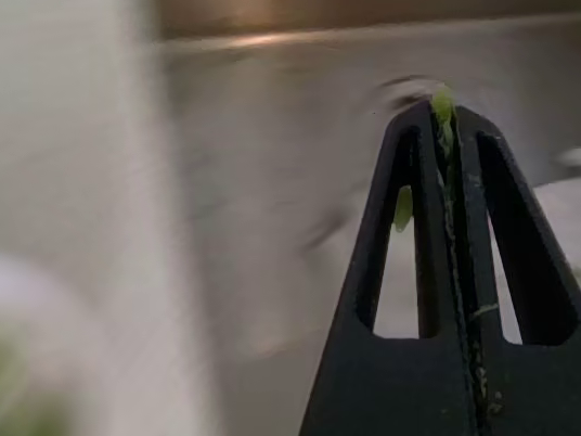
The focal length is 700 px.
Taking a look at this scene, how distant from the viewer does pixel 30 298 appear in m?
0.32

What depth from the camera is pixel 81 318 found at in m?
0.32

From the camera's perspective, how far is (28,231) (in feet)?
1.06

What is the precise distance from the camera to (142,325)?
1.059 ft

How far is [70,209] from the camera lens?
12.96 inches

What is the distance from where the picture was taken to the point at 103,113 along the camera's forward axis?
343 mm

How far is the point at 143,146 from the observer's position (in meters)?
0.34

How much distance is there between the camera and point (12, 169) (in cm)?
32.8

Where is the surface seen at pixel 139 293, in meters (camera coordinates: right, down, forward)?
(-0.066, 0.033, 0.326)

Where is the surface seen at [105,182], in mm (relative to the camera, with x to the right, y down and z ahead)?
(-84, -17, 336)

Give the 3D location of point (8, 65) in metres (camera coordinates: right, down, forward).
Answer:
(-0.131, -0.072, 0.340)

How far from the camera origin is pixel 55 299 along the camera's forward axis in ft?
1.04
